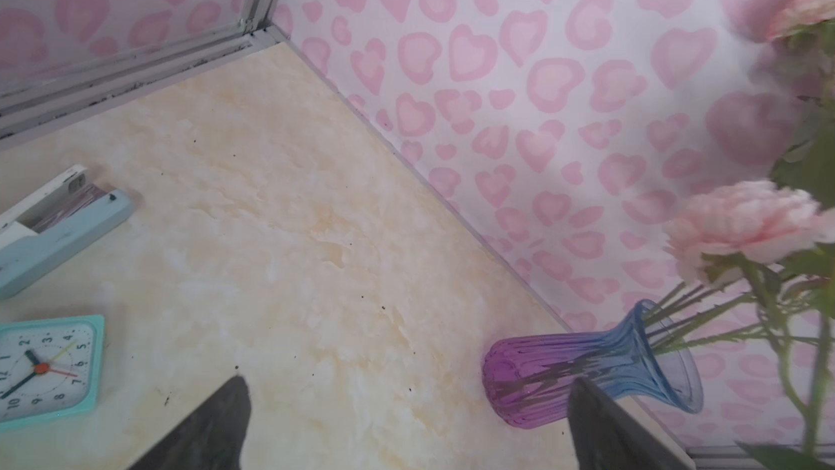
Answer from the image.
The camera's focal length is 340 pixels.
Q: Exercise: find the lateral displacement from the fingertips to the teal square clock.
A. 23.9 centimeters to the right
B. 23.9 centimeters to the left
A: B. 23.9 centimeters to the left
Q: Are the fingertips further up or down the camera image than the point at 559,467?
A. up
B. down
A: A. up
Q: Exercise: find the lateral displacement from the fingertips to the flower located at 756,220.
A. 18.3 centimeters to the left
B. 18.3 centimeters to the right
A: B. 18.3 centimeters to the right
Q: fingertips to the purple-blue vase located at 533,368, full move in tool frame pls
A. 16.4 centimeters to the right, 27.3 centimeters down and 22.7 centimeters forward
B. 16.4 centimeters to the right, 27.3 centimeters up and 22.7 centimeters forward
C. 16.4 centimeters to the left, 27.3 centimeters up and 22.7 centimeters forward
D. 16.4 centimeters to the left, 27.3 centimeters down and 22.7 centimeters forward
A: A. 16.4 centimeters to the right, 27.3 centimeters down and 22.7 centimeters forward
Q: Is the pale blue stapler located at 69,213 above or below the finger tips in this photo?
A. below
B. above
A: B. above
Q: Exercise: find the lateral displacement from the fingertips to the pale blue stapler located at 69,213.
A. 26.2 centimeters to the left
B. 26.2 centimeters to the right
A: A. 26.2 centimeters to the left
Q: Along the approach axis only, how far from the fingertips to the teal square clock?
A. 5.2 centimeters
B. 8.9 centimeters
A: B. 8.9 centimeters
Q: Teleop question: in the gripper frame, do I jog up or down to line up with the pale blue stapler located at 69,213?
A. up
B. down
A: B. down
